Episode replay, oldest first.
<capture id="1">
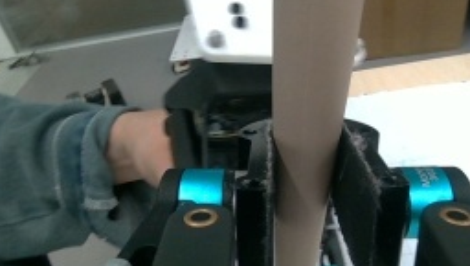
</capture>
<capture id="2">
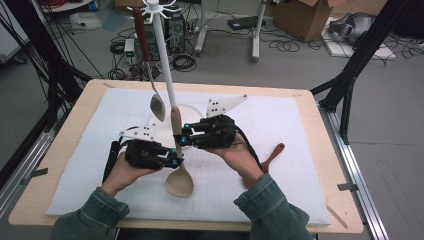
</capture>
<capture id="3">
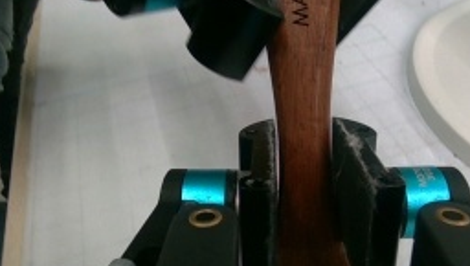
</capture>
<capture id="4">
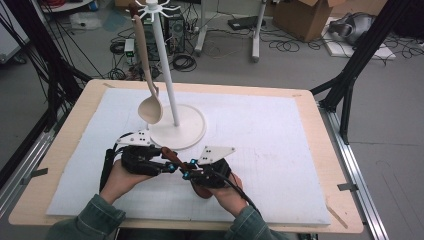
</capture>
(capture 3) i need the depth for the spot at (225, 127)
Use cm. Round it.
23

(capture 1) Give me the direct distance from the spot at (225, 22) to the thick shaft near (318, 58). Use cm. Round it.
9

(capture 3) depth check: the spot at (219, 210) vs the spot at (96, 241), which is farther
spot at (96, 241)

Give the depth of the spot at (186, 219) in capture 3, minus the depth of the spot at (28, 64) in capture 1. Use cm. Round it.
-248

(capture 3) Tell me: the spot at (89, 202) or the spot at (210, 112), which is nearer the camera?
spot at (89, 202)

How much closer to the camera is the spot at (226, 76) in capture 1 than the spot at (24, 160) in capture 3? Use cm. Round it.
6

